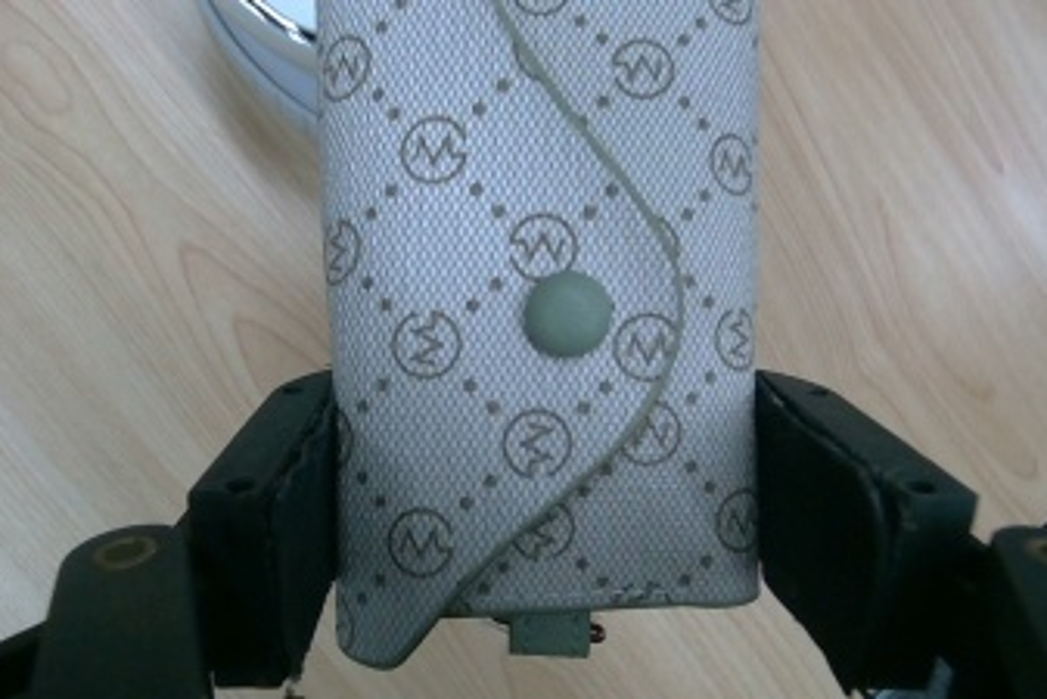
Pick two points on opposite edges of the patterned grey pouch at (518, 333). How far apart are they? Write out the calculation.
Real size: about 5.4 cm
Edge pixels: (333, 333), (750, 333)
Apparent size = 750 - 333 = 417 px
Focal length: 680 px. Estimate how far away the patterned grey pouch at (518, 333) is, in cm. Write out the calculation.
Depth = focal length * real size / apparent size = 680 * 5.4 / 417 = 8.8 cm
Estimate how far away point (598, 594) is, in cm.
8.7
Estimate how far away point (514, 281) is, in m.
0.084
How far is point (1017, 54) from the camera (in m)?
0.279
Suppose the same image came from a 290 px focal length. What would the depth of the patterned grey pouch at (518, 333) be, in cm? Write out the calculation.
Depth = focal length * real size / apparent size = 290 * 5.4 / 417 = 3.8 cm
